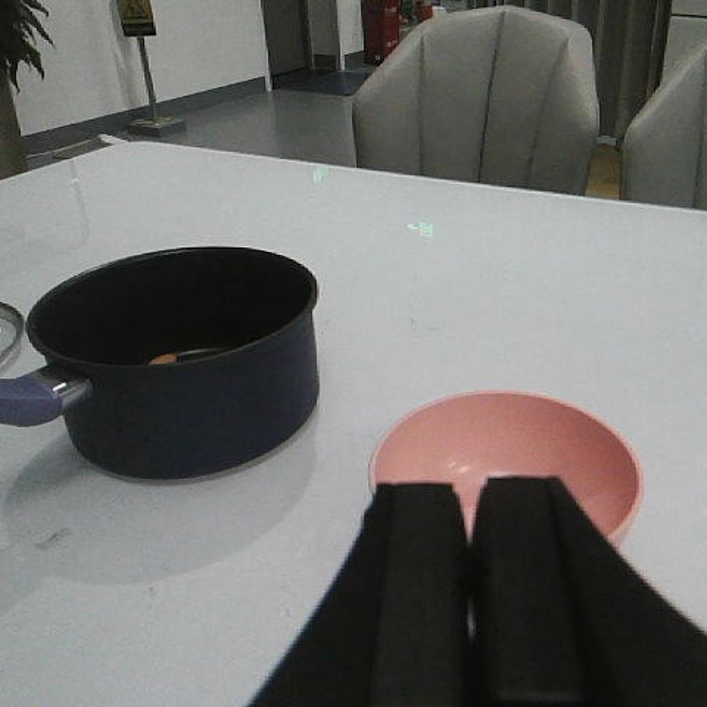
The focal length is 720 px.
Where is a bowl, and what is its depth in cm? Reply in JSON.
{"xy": [461, 441], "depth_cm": 41.3}
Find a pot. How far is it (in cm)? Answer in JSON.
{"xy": [180, 374], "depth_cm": 39.5}
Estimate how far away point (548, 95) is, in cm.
131.1
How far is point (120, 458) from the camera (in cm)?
42.7
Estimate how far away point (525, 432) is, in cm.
41.6
